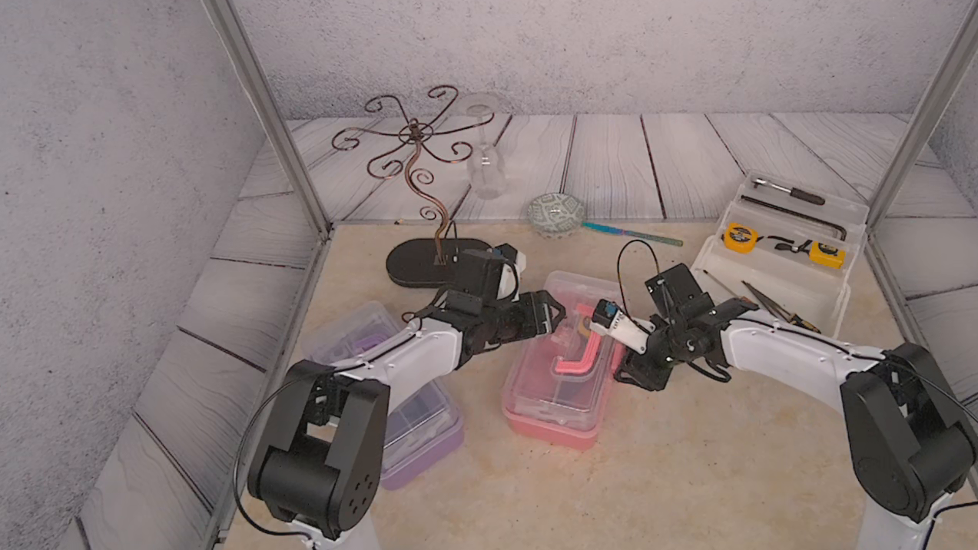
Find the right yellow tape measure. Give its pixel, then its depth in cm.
(837, 260), 103.5 cm
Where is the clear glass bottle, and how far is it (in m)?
(487, 170), 1.064 m
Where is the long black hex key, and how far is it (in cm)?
(843, 230), 106.0 cm
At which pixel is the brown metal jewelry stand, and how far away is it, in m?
(436, 260), 1.144 m
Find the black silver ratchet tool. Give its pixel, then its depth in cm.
(757, 181), 114.0 cm
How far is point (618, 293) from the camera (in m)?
0.826
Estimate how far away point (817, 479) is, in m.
0.881
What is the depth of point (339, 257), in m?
1.202
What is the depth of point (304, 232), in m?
1.219
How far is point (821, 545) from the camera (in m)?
0.825
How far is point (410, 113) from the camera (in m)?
1.074
